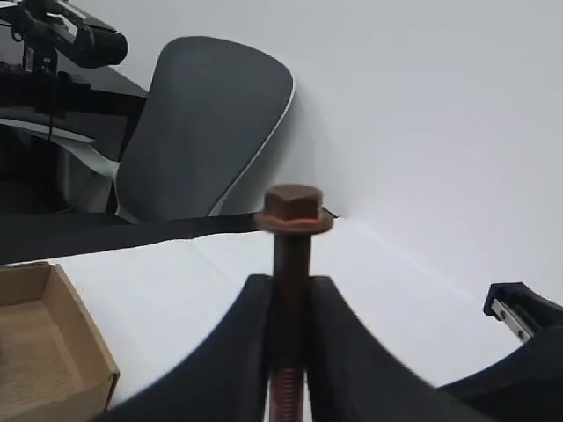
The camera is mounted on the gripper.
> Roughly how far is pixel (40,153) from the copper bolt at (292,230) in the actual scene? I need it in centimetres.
Roughly 222.9 cm.
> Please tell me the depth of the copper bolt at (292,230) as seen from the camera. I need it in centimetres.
Estimated at 10.3 cm.
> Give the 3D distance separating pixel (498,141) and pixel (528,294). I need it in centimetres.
That's roughly 54.9 cm.
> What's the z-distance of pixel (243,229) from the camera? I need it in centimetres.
71.3 cm or so.
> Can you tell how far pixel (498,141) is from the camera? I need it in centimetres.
That's 71.0 cm.
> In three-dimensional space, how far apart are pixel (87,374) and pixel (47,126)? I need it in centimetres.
Around 91.4 cm.
